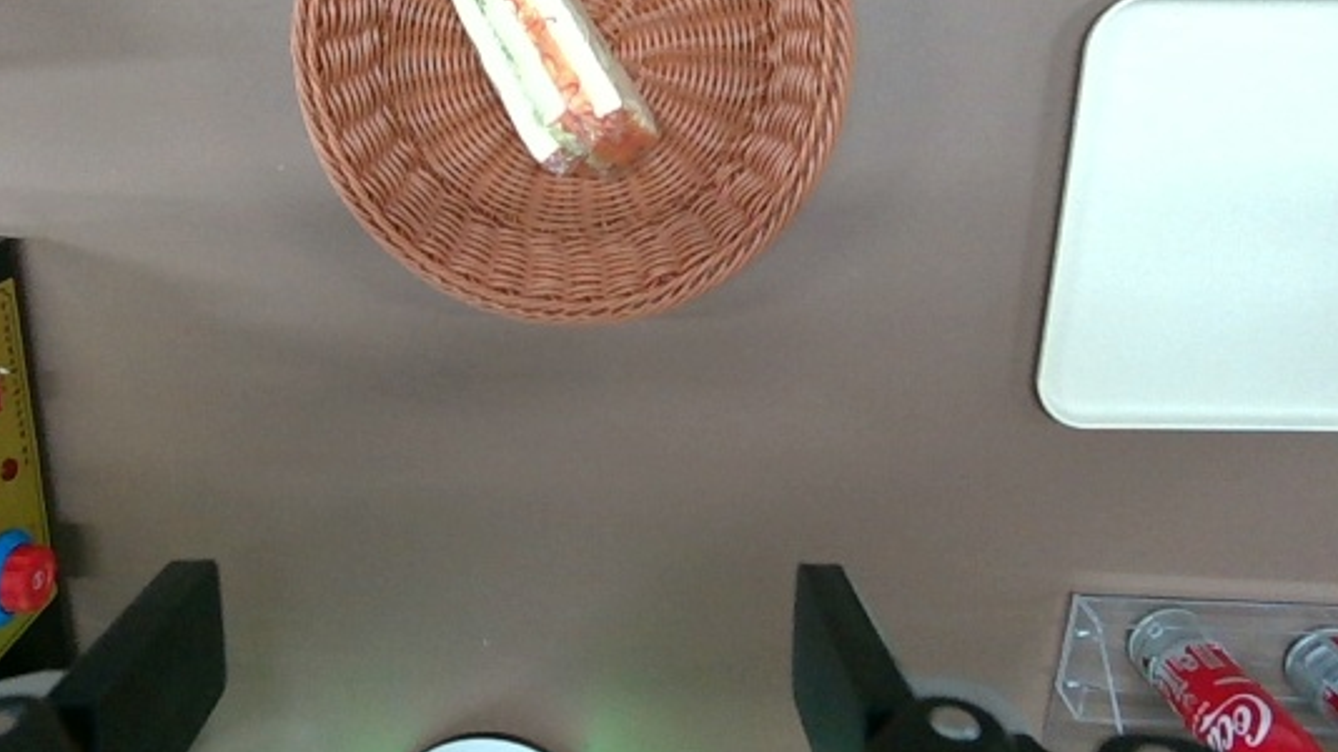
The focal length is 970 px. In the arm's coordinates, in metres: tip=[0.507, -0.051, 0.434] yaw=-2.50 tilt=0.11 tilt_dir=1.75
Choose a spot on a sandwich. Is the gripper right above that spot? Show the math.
Sandwich: pixel (577, 114)
Going straight down, the gripper lands at: (596, 169)
Offset right in the image ≈ -0.004 m
Offset up in the image ≈ 0.044 m
Image right, in the arm's axes = (cos(yaw), sin(yaw)) = (cos(-2.50), sin(-2.50)) = (-0.801, -0.598)
Image up, in the arm's axes = (-sin(yaw), cos(yaw)) = (0.598, -0.801)
Move = offset right * image right + offset up * image up = -0.004 * (-0.801, -0.598) + 0.044 * (0.598, -0.801) = (0.030, -0.033) m
Goal = tip + move = (0.507, -0.051) + (0.030, -0.033) = (0.537, -0.084) m
Length of the move = sqrt(0.030^2 + (-0.033)^2) = 0.045 m
Lined up (within 0.02 m)? 0.045 >= 0.02, so no
